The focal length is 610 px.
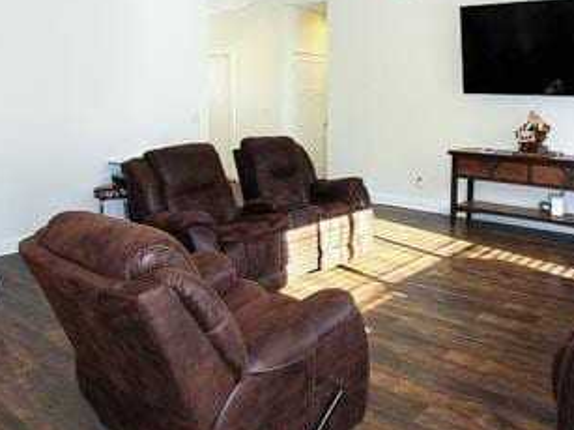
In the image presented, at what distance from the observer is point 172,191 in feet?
15.9

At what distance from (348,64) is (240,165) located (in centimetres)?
311

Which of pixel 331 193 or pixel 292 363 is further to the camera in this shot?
pixel 331 193

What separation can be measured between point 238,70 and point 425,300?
19.6 feet

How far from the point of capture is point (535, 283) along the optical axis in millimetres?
4562

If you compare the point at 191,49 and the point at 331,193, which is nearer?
the point at 331,193

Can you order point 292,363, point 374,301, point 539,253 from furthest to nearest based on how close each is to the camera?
point 539,253 → point 374,301 → point 292,363

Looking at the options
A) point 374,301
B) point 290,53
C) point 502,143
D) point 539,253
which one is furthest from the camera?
point 290,53

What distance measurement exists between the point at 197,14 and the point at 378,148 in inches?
109

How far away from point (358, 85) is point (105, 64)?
3.25 m

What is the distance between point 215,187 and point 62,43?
1.98 meters

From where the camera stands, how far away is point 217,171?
5.20 meters

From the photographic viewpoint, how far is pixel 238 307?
2784 mm

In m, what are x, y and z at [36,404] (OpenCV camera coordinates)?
(-1.15, 0.87, 3.05)

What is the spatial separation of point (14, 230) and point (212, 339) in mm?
4110

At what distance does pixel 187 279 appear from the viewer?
1937mm

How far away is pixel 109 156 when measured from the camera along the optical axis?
20.0ft

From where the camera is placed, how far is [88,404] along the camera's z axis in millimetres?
2999

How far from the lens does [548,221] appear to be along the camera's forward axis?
5.78 metres

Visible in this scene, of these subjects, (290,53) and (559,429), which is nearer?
(559,429)

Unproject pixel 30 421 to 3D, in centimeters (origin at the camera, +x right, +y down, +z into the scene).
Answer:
(-112, 90, 291)

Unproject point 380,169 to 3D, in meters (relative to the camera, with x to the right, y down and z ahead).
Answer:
(1.22, -0.60, 7.75)
